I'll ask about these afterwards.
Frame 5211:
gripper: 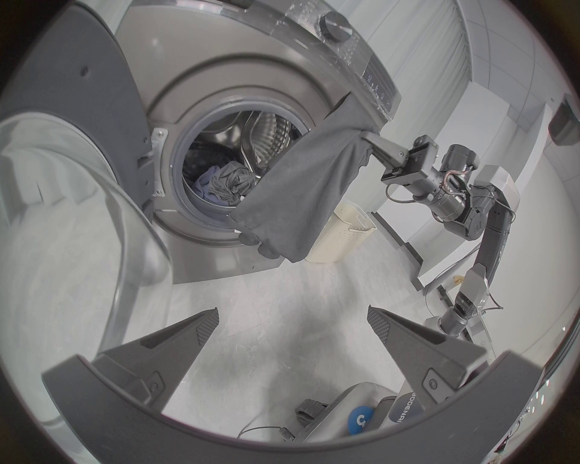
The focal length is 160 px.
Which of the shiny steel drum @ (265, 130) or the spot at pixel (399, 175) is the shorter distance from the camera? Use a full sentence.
For the shiny steel drum @ (265, 130) versus the spot at pixel (399, 175), closer to the camera is the spot at pixel (399, 175).
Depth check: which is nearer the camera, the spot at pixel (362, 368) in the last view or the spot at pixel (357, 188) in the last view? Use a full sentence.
Between the spot at pixel (362, 368) in the last view and the spot at pixel (357, 188) in the last view, the one closer to the camera is the spot at pixel (362, 368) in the last view.
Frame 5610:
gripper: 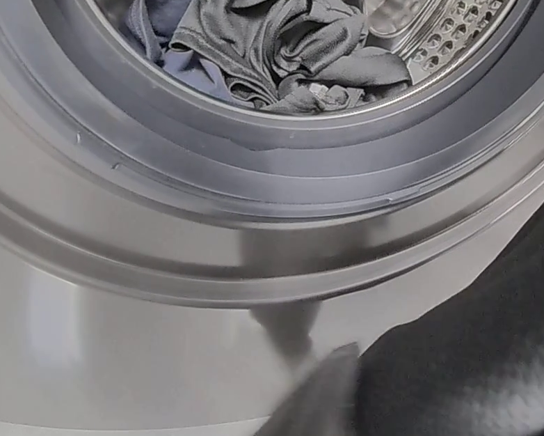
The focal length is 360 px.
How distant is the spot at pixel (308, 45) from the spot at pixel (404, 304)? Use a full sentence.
Going straight from the spot at pixel (404, 304) to the spot at pixel (308, 45) covers 22.3cm.
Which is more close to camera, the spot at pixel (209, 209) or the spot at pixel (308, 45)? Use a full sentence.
Of the spot at pixel (209, 209) and the spot at pixel (308, 45), the shallower in depth is the spot at pixel (209, 209).
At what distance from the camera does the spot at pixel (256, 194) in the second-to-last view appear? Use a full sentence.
Looking through the camera, the spot at pixel (256, 194) in the second-to-last view is about 21.7cm away.
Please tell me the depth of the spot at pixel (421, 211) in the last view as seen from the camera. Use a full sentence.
The depth of the spot at pixel (421, 211) in the last view is 22.5cm.
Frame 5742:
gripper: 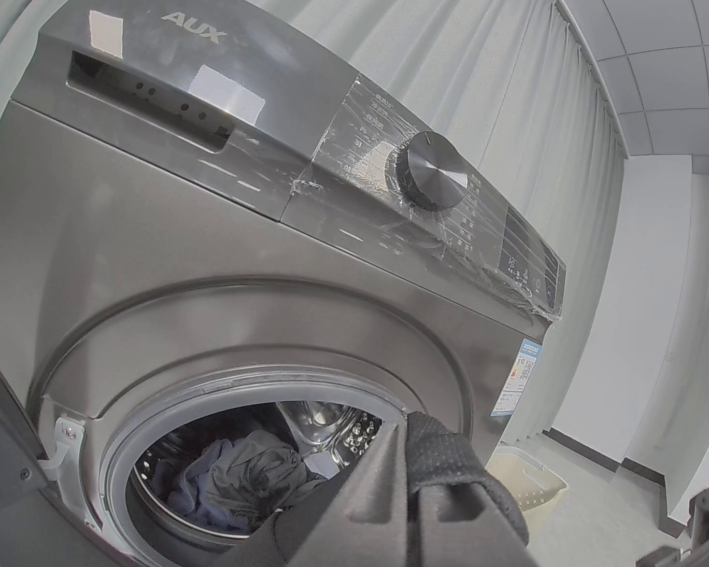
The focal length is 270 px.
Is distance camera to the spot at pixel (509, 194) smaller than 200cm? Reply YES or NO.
YES.
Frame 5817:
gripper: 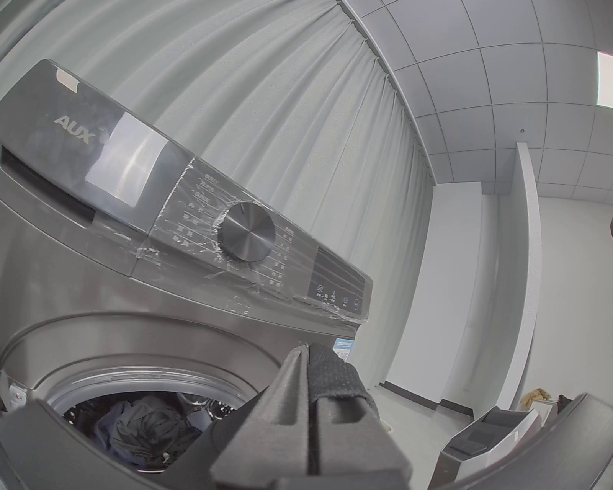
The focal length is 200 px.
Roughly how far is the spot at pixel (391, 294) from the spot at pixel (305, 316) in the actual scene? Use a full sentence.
Measured point to point, the spot at pixel (391, 294) and the spot at pixel (305, 316) are 164.0cm apart.
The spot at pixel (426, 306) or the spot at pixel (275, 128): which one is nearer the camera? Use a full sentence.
Between the spot at pixel (426, 306) and the spot at pixel (275, 128), the one closer to the camera is the spot at pixel (275, 128).
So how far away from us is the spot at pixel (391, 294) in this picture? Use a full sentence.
The estimated depth of the spot at pixel (391, 294) from the camera is 168.0cm.
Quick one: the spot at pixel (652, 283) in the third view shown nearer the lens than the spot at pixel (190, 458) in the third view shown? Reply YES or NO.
NO.
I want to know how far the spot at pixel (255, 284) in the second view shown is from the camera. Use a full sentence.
Looking through the camera, the spot at pixel (255, 284) in the second view shown is about 22.5cm away.
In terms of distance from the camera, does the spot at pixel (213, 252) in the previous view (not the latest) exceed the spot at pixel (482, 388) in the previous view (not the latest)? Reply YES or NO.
NO.
